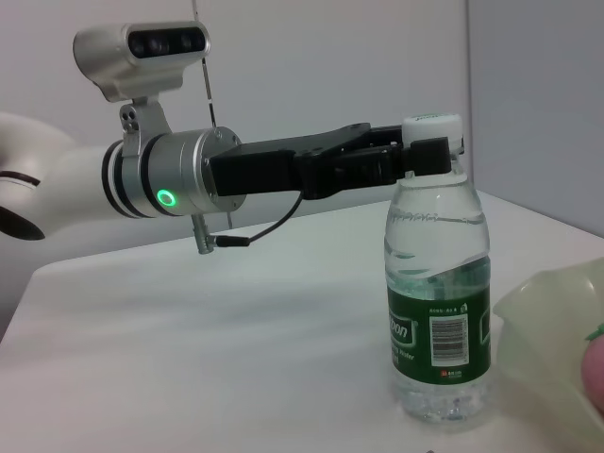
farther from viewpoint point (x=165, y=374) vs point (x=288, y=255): point (x=288, y=255)
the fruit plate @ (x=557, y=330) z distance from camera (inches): 15.2
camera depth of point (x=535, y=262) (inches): 22.0
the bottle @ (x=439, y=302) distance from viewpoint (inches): 12.7
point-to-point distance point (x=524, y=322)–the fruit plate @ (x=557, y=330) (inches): 1.2
